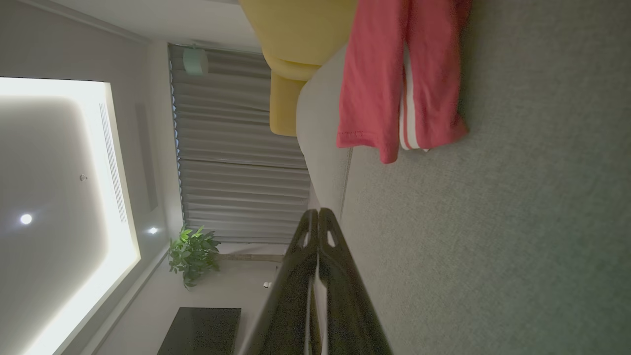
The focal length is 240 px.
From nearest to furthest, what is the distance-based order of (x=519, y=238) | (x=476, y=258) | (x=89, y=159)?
(x=519, y=238) → (x=476, y=258) → (x=89, y=159)

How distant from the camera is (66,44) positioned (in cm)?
187.6

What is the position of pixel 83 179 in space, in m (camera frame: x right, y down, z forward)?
(-2.039, -0.158, 2.061)

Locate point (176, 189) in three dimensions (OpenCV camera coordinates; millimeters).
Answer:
(-2046, -113, 3546)

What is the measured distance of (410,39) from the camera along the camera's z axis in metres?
0.165

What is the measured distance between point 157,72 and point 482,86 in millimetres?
3825

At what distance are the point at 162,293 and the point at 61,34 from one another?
2.741 m

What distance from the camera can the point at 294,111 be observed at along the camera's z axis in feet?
8.861

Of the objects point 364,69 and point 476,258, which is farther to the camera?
point 364,69

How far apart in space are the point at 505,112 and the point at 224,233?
434.7cm

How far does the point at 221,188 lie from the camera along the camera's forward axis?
149.47 inches

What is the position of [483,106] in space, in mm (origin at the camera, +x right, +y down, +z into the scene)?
(99, -53, 141)

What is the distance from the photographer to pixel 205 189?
375.6 centimetres

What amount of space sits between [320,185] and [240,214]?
136.78 inches

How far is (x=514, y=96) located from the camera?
12.3cm

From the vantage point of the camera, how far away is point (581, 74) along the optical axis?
9.4 cm

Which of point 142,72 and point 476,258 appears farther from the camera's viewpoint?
point 142,72

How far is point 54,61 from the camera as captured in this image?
1.796m

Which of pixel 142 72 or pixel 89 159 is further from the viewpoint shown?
pixel 142 72

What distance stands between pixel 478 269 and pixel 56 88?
2.846m

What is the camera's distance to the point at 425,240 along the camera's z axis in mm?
185

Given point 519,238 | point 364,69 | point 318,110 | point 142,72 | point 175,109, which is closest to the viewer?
point 519,238

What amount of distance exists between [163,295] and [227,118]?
96.05 inches
